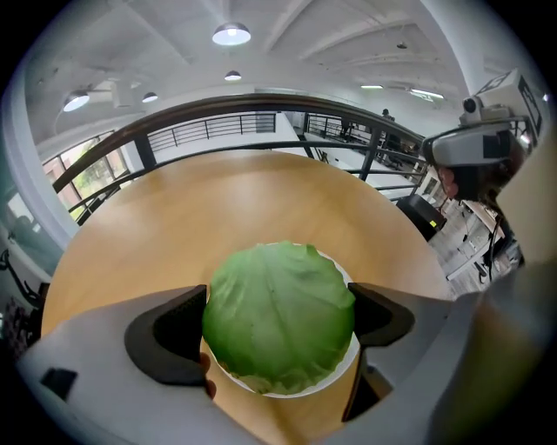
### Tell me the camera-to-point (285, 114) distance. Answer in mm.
Roughly 4926mm from the viewpoint.

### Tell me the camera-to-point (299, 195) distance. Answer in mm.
Roughly 257mm from the viewpoint.

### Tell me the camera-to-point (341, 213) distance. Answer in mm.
Roughly 220mm from the viewpoint.

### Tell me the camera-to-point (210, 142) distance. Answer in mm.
Roughly 4755mm from the viewpoint.

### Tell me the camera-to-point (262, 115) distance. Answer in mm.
Roughly 4624mm from the viewpoint.

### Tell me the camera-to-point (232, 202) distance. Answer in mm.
Roughly 239mm from the viewpoint.

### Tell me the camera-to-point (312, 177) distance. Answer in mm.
Roughly 319mm from the viewpoint.

